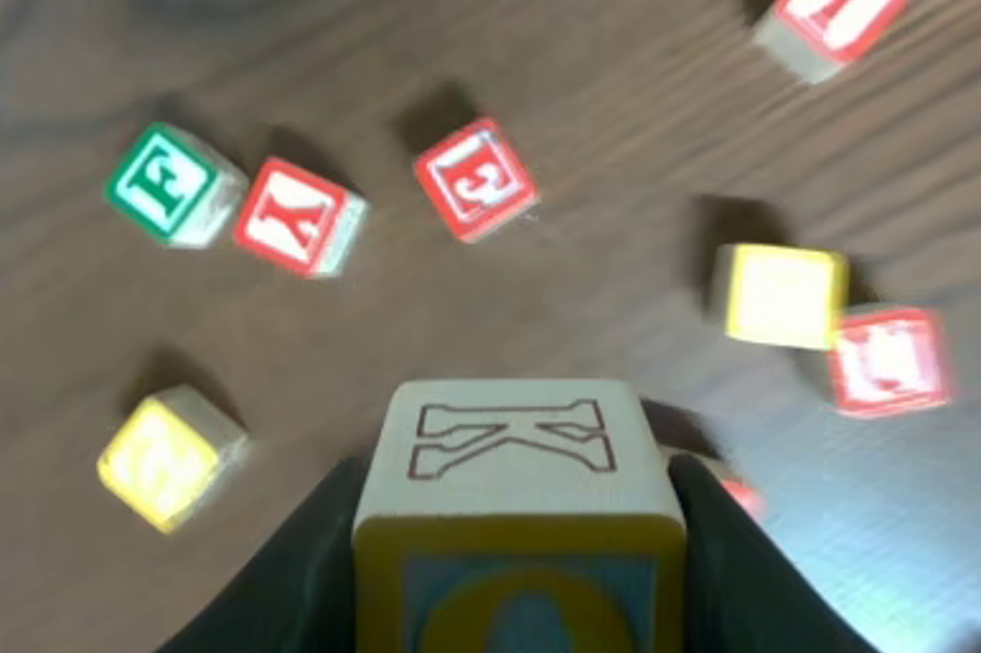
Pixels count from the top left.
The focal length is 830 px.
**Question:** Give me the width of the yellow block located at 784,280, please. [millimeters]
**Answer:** ~36 mm

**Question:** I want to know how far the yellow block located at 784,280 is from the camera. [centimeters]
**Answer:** ~26.3 cm

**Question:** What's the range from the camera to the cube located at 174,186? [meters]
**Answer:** ~0.275 m

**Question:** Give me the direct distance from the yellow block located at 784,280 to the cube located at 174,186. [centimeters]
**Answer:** ~20.2 cm

